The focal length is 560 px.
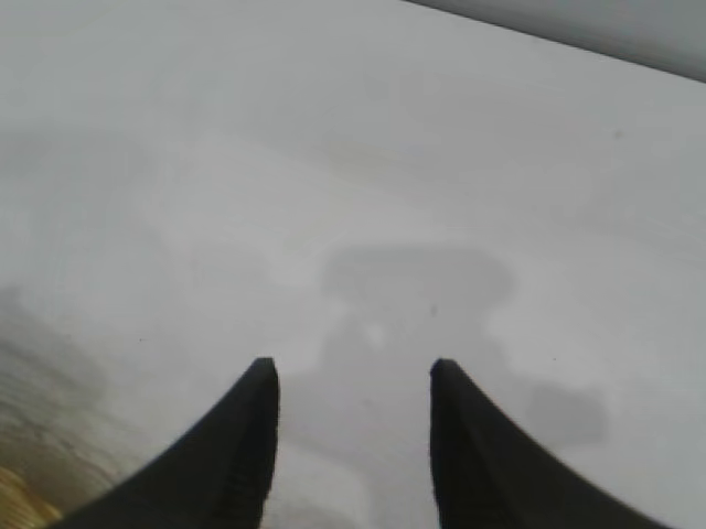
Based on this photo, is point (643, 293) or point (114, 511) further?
point (643, 293)

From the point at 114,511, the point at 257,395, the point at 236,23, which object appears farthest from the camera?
the point at 236,23

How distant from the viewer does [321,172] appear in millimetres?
297

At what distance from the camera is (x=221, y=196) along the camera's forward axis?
0.300 m

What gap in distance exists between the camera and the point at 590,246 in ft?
0.907

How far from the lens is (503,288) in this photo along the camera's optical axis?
0.910 feet

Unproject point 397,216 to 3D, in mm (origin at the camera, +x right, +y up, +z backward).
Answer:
(21, 18, -289)

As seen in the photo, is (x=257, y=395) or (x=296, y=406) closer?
(x=257, y=395)

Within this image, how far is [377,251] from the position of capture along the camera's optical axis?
11.29 inches

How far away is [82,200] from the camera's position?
30.8 centimetres

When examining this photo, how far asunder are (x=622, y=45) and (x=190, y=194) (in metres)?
0.254

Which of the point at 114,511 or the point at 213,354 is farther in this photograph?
the point at 213,354

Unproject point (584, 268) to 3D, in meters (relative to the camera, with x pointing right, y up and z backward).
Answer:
(0.110, -0.008, -0.275)

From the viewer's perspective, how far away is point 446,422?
10.5cm

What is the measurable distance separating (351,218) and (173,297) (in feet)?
0.329

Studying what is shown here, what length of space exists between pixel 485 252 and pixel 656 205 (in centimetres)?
8.5

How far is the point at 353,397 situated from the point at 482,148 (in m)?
0.142

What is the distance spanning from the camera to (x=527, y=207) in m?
0.283

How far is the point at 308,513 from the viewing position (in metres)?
0.269

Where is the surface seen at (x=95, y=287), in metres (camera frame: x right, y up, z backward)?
(-0.137, -0.018, -0.299)

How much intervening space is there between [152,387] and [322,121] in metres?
0.162

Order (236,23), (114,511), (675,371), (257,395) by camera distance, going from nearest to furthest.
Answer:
1. (114,511)
2. (257,395)
3. (675,371)
4. (236,23)
